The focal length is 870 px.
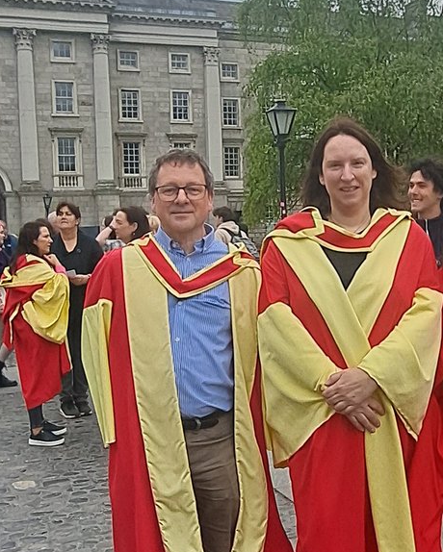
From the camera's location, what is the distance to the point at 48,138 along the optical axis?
175ft

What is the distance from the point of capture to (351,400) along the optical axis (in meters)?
2.73

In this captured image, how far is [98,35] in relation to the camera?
2145 inches

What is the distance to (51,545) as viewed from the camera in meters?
5.24

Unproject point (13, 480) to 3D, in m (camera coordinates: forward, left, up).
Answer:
(6.78, 1.60, -1.58)

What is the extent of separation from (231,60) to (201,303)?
2277 inches

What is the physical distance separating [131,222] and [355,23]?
21.4 meters

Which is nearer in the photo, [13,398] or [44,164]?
[13,398]

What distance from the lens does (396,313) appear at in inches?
115

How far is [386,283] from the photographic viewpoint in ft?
9.52

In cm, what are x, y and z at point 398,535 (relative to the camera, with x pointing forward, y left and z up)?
(279, -58, -86)

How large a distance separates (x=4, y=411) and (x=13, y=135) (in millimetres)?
45395

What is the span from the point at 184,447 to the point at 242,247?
2.72ft

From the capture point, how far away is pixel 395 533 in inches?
110

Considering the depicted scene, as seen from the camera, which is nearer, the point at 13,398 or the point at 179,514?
the point at 179,514

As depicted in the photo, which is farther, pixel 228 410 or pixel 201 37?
pixel 201 37

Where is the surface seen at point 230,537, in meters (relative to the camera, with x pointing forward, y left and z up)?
(3.11, -0.03, -0.95)

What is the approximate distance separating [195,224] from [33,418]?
524 cm

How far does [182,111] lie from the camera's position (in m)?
57.6

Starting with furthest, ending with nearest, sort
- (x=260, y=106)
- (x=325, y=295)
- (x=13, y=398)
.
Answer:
(x=260, y=106)
(x=13, y=398)
(x=325, y=295)

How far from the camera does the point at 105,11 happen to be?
54.7 meters

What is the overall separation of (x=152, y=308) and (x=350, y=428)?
2.66 feet

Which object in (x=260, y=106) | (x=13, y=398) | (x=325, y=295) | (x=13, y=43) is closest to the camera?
(x=325, y=295)
